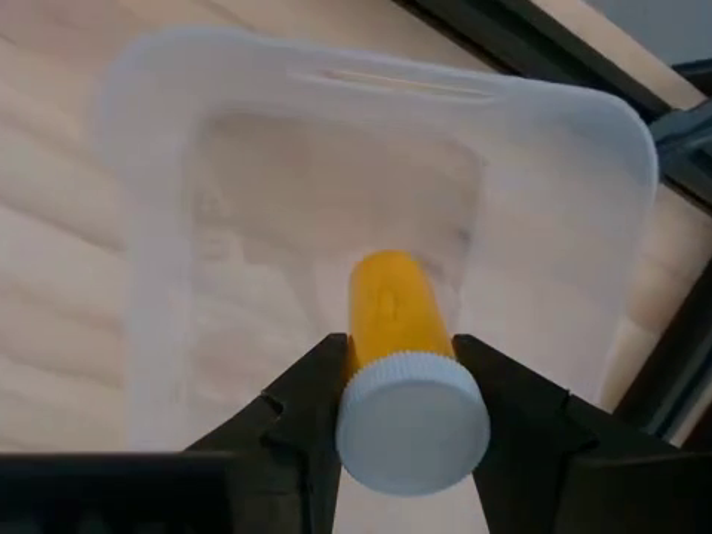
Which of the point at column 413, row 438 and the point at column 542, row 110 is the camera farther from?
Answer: Comparing the point at column 542, row 110 and the point at column 413, row 438, the more distant object is the point at column 542, row 110.
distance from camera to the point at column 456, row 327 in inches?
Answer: In this image, the depth of the point at column 456, row 327 is roughly 8.6 inches.
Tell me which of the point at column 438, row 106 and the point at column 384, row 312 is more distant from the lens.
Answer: Measured from the camera, the farther of the point at column 438, row 106 and the point at column 384, row 312 is the point at column 438, row 106.
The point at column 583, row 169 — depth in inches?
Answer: From where the picture was taken, the point at column 583, row 169 is about 8.3 inches away.
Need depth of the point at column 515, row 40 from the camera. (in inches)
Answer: The camera's distance to the point at column 515, row 40 comes out to 7.3 inches.
